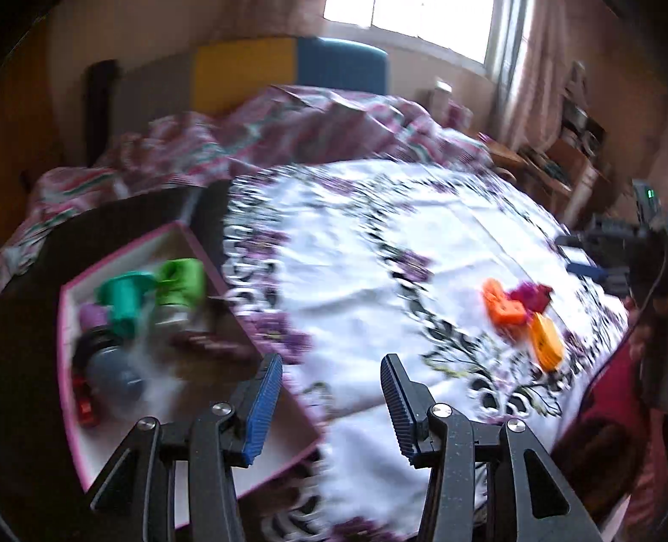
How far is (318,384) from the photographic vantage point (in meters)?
0.20

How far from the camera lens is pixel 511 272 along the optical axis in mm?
340

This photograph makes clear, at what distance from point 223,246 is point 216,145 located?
44.5cm

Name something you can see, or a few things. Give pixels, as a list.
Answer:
- pink-rimmed shallow box [196, 243]

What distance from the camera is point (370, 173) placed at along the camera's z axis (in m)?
0.50

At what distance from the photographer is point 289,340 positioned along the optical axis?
0.727 feet

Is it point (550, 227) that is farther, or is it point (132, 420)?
point (550, 227)

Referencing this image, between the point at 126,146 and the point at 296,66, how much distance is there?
0.66m

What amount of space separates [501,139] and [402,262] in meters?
1.61

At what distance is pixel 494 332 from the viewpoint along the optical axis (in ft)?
0.83

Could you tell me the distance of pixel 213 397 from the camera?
0.566 ft

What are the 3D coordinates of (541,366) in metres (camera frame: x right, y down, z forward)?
(0.242, 0.105, 0.218)

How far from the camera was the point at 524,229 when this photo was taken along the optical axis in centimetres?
45.2

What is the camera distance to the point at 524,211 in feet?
1.73

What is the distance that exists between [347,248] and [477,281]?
0.18 m

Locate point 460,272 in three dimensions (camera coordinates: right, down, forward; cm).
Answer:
(17.0, 0.0, 32.3)

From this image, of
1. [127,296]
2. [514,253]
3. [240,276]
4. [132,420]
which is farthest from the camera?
[514,253]

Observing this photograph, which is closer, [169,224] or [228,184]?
[169,224]
